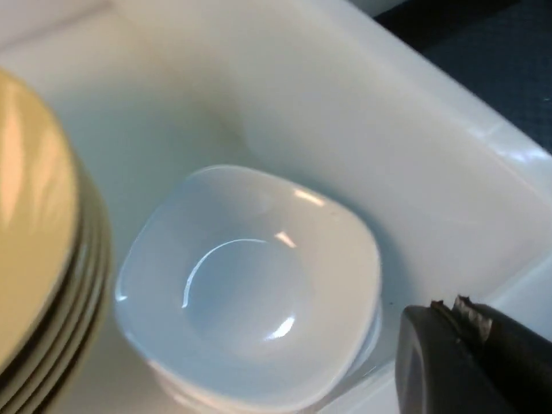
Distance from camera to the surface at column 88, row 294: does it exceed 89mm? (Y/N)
Y
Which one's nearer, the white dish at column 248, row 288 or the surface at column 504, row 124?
the surface at column 504, row 124
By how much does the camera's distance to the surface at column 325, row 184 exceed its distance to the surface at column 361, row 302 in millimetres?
51mm
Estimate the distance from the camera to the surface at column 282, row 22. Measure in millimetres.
275mm
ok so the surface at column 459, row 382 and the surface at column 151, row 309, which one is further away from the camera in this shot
the surface at column 151, row 309
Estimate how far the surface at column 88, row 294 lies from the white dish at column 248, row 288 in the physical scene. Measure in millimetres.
99mm
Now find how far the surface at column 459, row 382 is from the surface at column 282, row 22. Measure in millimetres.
228mm
